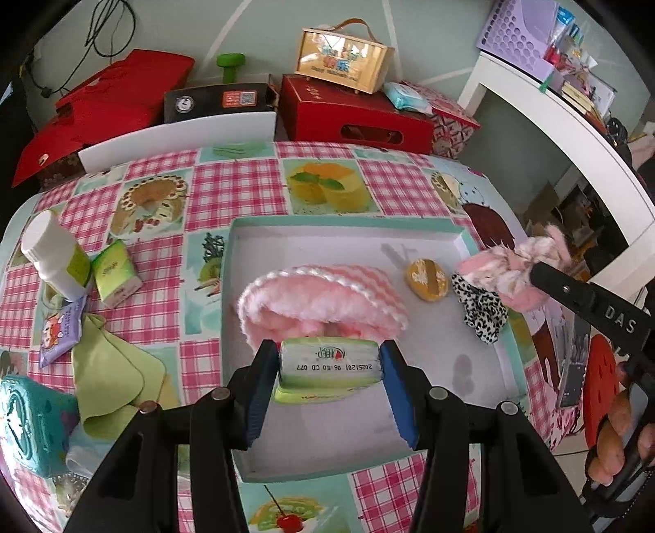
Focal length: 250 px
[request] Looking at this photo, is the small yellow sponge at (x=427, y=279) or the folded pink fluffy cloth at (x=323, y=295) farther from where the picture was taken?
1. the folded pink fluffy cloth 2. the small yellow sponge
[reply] 2
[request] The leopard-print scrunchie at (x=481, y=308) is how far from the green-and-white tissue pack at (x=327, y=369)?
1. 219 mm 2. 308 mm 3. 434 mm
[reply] 1
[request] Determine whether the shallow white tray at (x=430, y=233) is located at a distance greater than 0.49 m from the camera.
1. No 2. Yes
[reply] 1
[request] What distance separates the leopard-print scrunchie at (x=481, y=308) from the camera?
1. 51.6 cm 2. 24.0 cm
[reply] 2
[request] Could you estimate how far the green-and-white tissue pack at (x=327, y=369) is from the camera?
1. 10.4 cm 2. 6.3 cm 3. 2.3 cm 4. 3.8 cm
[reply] 1
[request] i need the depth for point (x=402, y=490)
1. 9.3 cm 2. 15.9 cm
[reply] 2
